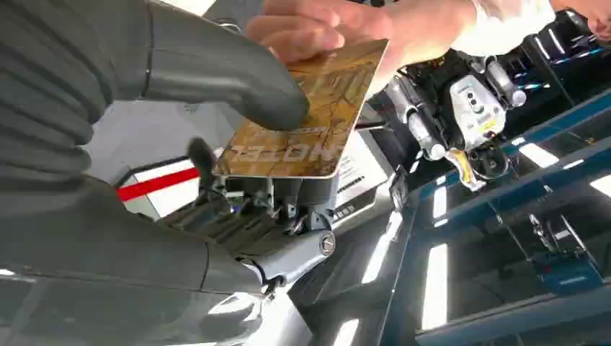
Operator: I want to know how far the point at <438, 84> is from the camera.
Robot: 6.0 feet
Operator: The point at <450, 94> is how far from the camera?
Robot: 5.8 feet
Operator: Can you measure the point at <408, 109> to the point at <378, 122>?
Robot: 5.1 feet
Operator: Which is the far one, the point at <378, 122> or the point at <418, 89>?
Robot: the point at <378, 122>
Operator: Looking at this photo, would you say the point at <344, 204> is nearer to the camera than the point at <491, 134>? Answer yes or no.
Robot: no
Operator: Can you estimate how far the point at <450, 94> is from the point at <344, 204>?
Robot: 19.5 feet
Operator: How far from the camera would you say the point at <408, 109> is?
Robot: 6.1 feet
Operator: I want to know how far the point at <491, 134> is from the point at <418, 89>.
Robot: 1.6 feet
